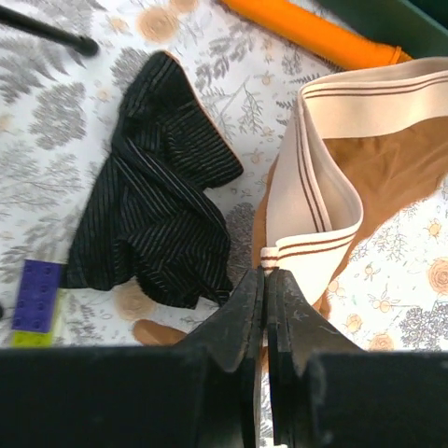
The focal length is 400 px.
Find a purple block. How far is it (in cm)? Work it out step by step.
Location: (37, 292)
Endpoints: (30, 330), (43, 261)
Size in pixels = √((43 - 30)² + (330 - 261)²) = 70 px
Physical size ≈ 6.2 cm
Distance from the camera = focal length × physical size / size in pixels = 400 × 6.2 / 70 = 35.4 cm
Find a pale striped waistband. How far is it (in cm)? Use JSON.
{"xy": [403, 93], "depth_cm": 22.2}
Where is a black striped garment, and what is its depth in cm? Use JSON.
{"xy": [152, 196], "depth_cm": 37.5}
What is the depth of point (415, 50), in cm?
41.9
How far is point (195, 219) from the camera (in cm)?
38.4
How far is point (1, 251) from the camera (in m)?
0.376
